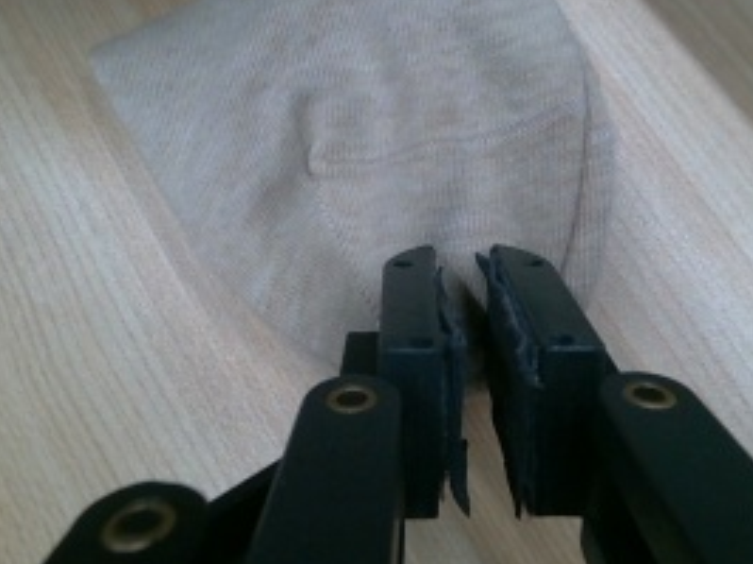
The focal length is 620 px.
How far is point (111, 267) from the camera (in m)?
0.12
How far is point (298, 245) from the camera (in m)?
0.10
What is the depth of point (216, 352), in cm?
12.0
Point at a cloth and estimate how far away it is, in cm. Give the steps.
Pixel: (358, 106)
Edges: (197, 249), (577, 47)
Apparent size = sqrt((577 - 197)**2 + (249 - 47)**2) = 430 px
True size ~ 7.0 cm
Depth = focal length * true size / apparent size = 620 * 7.0 / 430 = 10.1 cm
